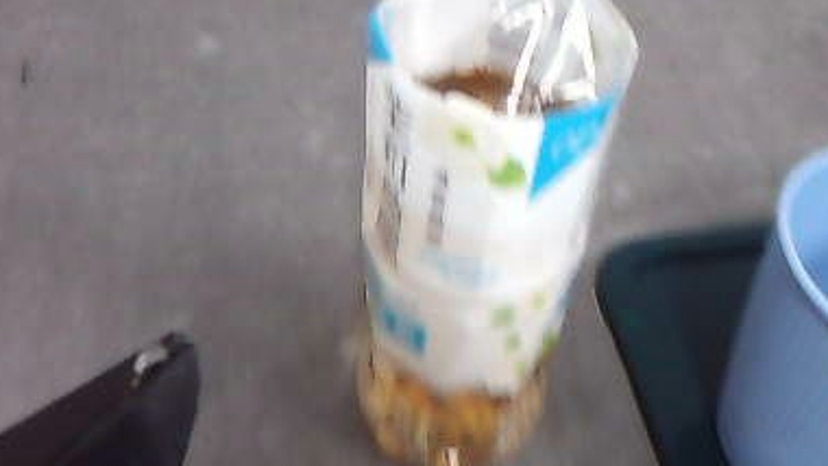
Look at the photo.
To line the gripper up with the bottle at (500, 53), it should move 6 millimeters left and 11 millimeters up.
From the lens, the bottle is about 208 millimeters away.
